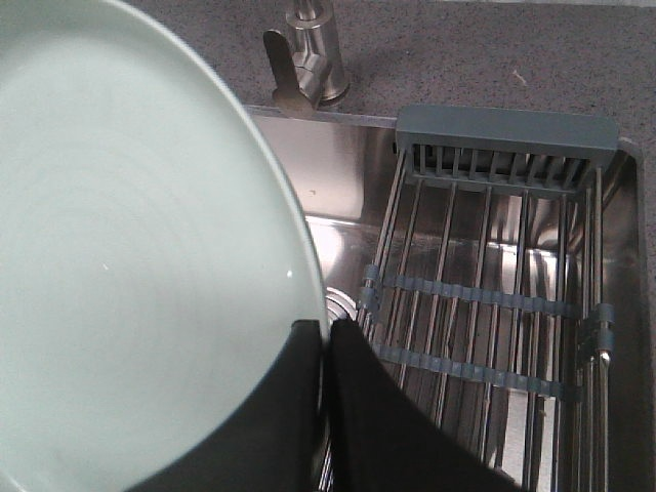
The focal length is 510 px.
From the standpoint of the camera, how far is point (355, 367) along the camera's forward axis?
9.4 centimetres

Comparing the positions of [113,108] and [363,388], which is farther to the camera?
[113,108]

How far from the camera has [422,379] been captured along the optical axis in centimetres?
45.5

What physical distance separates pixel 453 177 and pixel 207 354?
0.413m

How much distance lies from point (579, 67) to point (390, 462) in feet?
1.714

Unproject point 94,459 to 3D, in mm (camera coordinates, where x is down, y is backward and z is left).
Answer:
(77, -175, 81)

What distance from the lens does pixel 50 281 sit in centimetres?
17.8

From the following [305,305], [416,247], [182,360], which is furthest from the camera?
[416,247]

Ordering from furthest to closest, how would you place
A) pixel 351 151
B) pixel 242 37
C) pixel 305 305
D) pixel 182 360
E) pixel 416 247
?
1. pixel 242 37
2. pixel 351 151
3. pixel 416 247
4. pixel 182 360
5. pixel 305 305

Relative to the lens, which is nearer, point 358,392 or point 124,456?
point 358,392

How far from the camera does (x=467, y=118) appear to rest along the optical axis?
483mm

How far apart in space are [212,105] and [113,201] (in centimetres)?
5.0

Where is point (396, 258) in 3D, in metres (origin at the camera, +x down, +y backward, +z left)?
(0.025, -0.502, -0.062)

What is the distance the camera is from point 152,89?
0.152 m

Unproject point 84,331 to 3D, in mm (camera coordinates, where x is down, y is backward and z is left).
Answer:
(34, -177, 86)

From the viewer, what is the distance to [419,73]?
0.527 m

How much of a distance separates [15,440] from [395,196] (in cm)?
37.5

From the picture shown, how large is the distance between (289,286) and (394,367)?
0.341 metres

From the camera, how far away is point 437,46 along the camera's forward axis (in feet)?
1.779

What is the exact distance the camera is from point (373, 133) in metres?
0.527

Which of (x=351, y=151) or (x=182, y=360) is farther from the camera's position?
(x=351, y=151)

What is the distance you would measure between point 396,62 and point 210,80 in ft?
1.439

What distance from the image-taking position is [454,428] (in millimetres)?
437
